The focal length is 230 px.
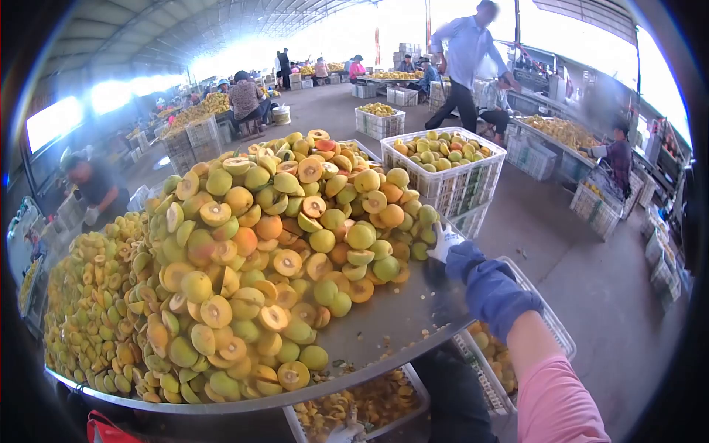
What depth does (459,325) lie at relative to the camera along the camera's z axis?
0.435 m

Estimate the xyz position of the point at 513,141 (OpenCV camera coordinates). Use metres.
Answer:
(1.654, -0.794, 1.830)

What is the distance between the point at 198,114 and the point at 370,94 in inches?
136.99

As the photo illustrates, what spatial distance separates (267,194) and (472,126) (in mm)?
1854

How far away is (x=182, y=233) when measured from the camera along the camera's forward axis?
0.356m

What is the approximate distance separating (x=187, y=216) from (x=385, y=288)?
1.691ft

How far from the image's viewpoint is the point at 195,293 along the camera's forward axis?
321 mm

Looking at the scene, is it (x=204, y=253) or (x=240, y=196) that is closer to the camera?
(x=204, y=253)

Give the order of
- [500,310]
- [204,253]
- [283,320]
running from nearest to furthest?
1. [500,310]
2. [204,253]
3. [283,320]

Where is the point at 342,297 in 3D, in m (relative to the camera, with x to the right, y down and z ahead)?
(-0.026, 0.178, 0.490)

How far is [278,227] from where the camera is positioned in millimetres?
486

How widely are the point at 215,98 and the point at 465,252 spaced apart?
3955mm

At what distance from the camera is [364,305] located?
1.821 ft

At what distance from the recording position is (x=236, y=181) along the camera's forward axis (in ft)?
1.599

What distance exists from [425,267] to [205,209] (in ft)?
1.927

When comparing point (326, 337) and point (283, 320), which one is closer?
point (283, 320)

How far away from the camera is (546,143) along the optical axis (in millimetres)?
1579

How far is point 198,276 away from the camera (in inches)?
13.36

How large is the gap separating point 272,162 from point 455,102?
5.925 ft

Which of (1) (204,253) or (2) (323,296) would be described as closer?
(1) (204,253)

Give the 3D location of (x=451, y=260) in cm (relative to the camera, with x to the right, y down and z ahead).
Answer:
(21.6, 9.4, 46.3)

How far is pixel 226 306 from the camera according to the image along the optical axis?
35.6 cm

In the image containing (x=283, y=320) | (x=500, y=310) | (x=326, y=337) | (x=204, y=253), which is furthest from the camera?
(x=326, y=337)
